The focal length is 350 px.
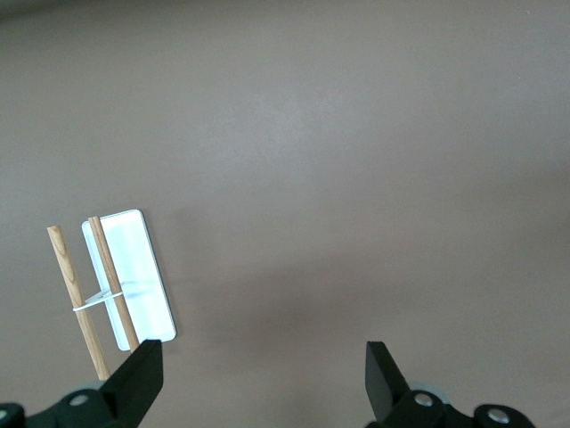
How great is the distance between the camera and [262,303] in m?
0.61

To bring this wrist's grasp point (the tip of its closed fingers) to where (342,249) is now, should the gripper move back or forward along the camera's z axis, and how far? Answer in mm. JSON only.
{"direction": "forward", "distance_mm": 433}

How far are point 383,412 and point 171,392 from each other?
617 millimetres

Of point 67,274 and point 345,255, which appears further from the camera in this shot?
point 345,255

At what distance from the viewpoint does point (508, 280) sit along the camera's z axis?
0.60 metres

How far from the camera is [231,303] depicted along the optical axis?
0.61m

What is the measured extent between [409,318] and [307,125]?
381 millimetres

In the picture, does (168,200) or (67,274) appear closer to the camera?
(67,274)

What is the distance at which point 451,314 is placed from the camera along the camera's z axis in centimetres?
60.9

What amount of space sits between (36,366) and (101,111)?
0.48 metres

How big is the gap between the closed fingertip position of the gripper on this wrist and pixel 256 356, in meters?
0.49

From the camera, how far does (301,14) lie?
21.77 inches

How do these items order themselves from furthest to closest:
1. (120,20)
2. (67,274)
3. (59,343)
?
(59,343)
(120,20)
(67,274)

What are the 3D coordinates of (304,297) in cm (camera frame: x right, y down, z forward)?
(2.9, 14.0, 60.7)

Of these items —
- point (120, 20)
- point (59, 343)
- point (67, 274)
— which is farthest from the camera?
point (59, 343)

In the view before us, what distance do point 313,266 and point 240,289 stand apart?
0.440ft

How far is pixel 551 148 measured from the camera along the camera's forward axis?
57.5 cm

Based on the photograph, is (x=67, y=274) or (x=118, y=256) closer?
(x=67, y=274)

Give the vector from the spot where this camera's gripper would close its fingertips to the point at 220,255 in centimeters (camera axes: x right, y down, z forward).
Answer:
(-10.6, 0.3, 43.5)

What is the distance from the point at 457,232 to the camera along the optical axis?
592 mm

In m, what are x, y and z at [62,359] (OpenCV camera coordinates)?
(-0.409, 0.258, 0.622)

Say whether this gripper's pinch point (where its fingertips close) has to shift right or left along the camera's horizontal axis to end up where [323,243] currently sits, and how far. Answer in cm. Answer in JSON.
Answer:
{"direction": "right", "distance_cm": 7.2}

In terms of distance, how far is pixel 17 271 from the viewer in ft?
1.98

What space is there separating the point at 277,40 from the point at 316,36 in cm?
6.4

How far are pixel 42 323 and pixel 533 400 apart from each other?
0.90 m

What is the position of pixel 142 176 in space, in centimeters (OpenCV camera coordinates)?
(-24.7, -7.1, 58.4)

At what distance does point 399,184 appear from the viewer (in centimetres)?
58.4
